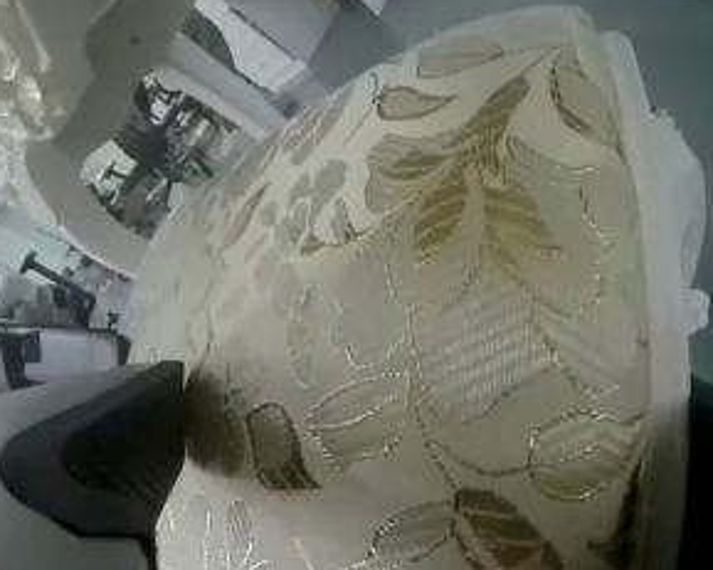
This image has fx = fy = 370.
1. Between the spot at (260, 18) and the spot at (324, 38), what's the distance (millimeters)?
369 mm.
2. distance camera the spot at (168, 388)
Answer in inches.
5 in.
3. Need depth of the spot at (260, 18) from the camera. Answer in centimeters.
157 cm.
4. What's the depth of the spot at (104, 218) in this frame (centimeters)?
51 cm.
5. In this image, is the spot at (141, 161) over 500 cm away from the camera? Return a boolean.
False
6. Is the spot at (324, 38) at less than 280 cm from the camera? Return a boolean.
True
